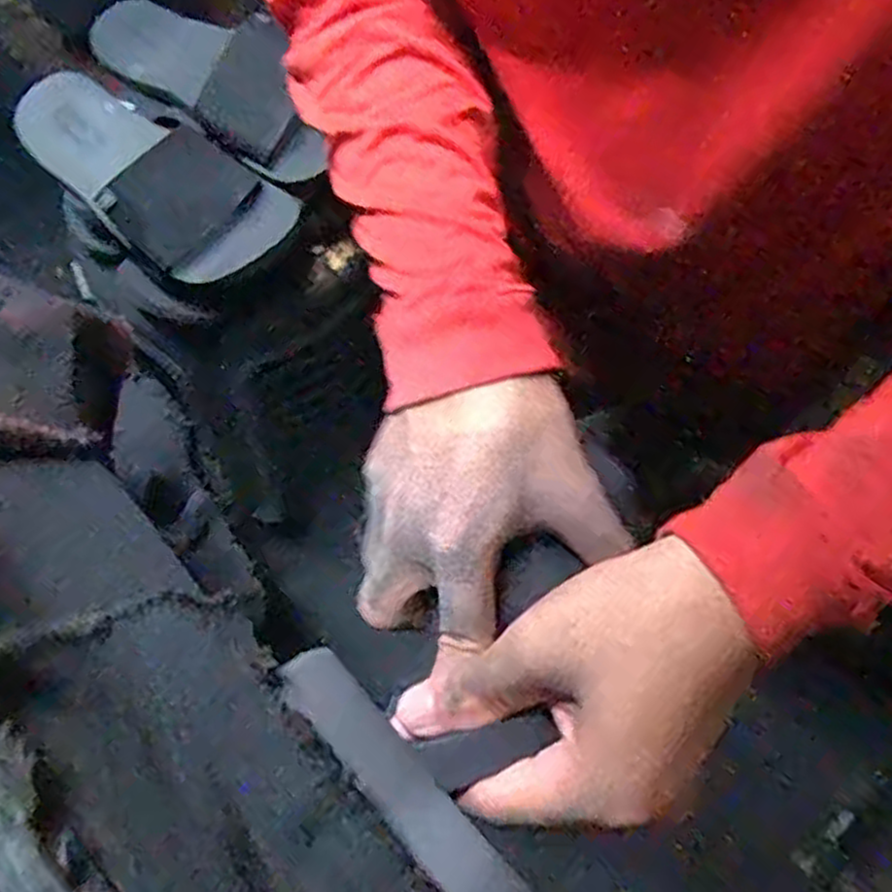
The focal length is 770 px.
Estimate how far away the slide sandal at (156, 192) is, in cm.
67.7
